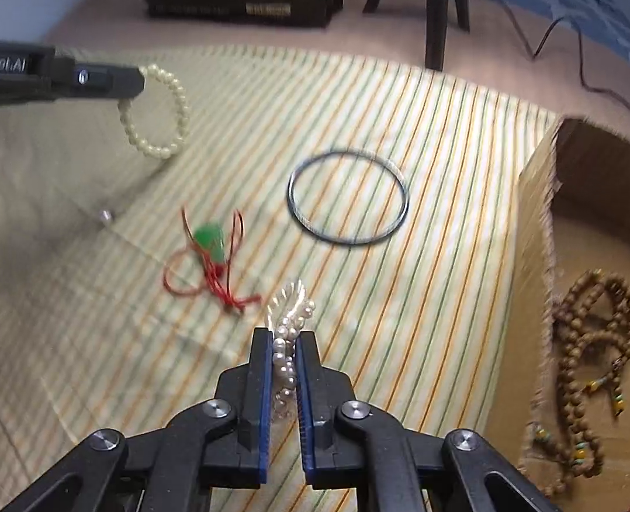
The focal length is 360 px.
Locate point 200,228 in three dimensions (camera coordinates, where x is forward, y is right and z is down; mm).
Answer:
(197, -65, -16)

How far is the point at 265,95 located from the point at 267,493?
254 mm

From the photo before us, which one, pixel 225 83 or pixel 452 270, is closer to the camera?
pixel 452 270

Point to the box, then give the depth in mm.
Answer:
(537, 201), 142 mm

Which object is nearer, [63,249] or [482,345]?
[482,345]

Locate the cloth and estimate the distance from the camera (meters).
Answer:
[449, 166], 0.215 meters

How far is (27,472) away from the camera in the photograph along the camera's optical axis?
131mm

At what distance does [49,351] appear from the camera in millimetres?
165

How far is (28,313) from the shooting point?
0.175 metres

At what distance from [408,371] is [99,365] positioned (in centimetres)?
16.1

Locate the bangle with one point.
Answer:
(348,196)

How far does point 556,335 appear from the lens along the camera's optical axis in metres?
0.158

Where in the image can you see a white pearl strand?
[289,336]

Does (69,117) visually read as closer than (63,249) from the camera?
No

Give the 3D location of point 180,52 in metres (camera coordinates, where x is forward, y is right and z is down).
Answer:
(0.282, -0.123, -0.192)

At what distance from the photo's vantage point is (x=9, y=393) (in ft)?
0.497

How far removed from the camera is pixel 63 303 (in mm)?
178

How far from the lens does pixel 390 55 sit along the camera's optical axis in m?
0.278

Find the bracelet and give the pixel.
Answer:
(157, 113)

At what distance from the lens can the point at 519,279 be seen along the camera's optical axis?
0.510 feet

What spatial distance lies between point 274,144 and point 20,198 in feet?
0.694

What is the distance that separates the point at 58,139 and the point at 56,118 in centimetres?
3.6
